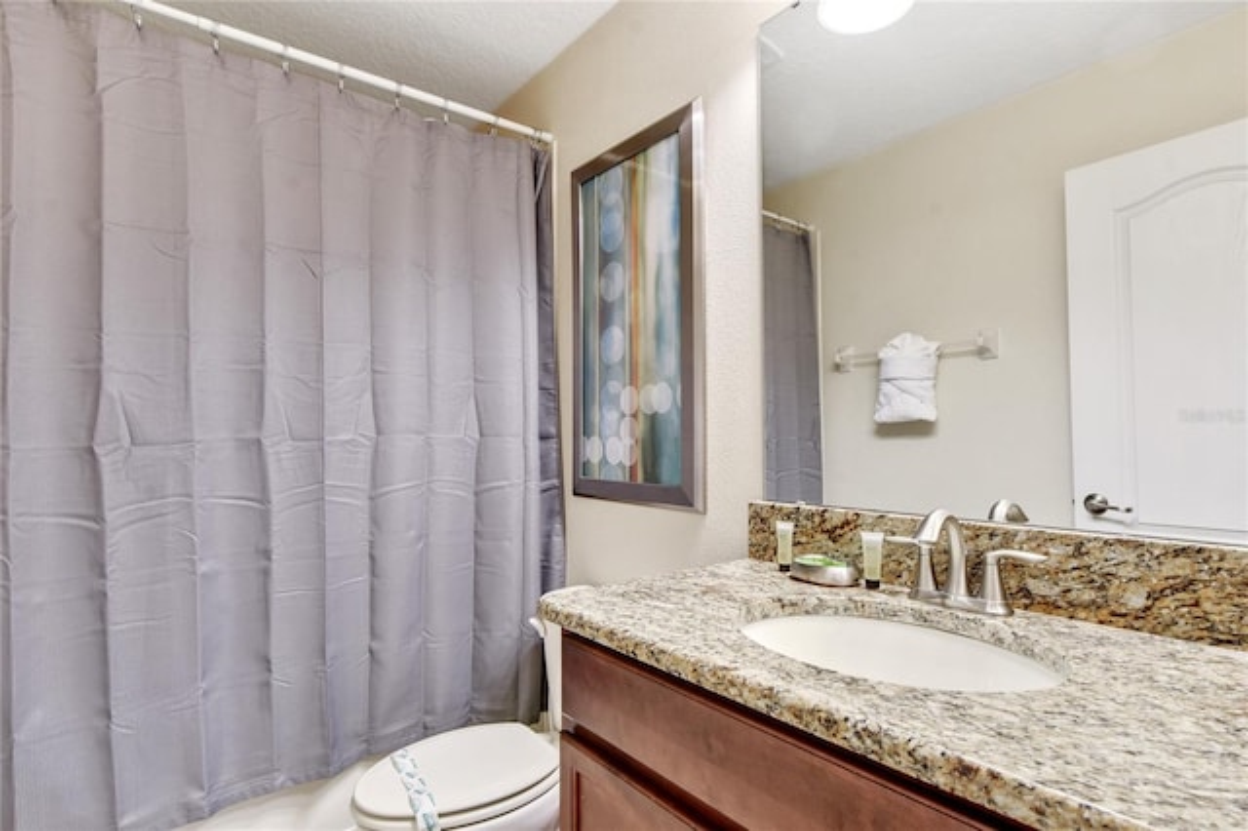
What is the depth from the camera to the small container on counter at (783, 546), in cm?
118.1
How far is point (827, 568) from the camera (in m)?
1.067
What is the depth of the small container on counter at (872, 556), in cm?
103.4
